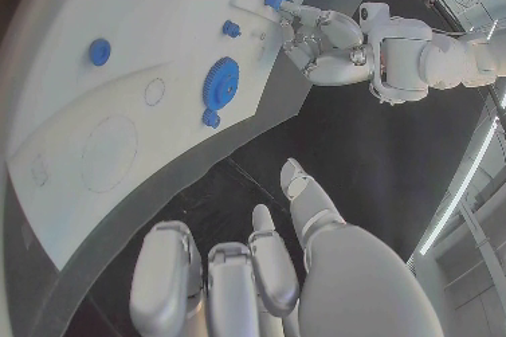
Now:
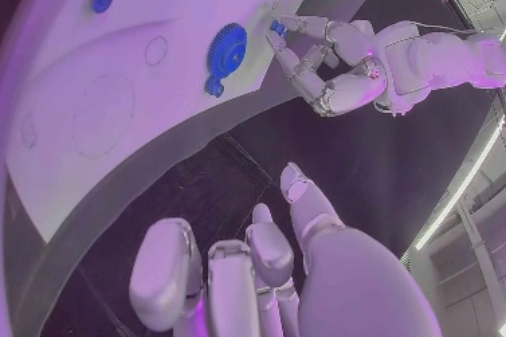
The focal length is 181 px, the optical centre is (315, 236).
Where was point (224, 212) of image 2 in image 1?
[228, 234]
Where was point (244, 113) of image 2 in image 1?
[242, 138]
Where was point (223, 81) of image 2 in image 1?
[219, 112]
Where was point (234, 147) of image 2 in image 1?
[234, 169]
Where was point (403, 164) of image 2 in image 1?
[401, 171]
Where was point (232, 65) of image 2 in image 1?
[227, 96]
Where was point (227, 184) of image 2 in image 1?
[229, 206]
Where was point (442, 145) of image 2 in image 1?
[438, 148]
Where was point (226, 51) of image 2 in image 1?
[220, 85]
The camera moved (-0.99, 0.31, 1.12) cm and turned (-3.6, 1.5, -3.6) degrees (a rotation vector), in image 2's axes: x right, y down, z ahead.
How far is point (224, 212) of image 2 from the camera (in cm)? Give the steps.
Same point in image 1: (228, 234)
Lens distortion: too large to triangulate
Estimated depth ≈ 67.6 cm
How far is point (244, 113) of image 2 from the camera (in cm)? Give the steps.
Same point in image 1: (242, 138)
Lens distortion: too large to triangulate
Estimated depth ≈ 34.3 cm
